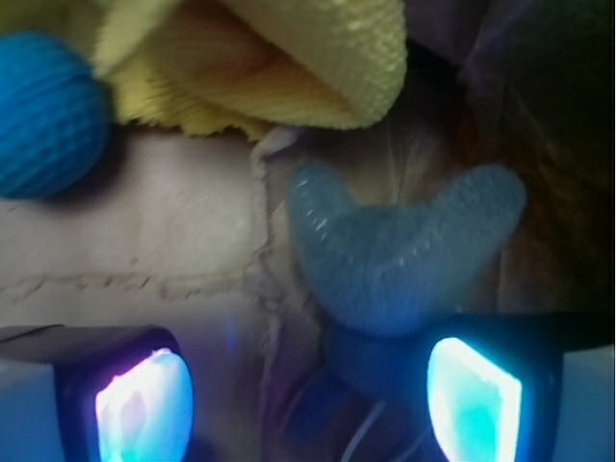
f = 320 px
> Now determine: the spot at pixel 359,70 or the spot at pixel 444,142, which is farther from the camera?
the spot at pixel 444,142
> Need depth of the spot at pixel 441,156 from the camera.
0.105 m
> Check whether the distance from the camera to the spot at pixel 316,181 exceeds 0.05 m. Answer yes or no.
yes
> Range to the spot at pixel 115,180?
0.093 m
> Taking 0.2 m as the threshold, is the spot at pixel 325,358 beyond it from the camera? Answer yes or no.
no
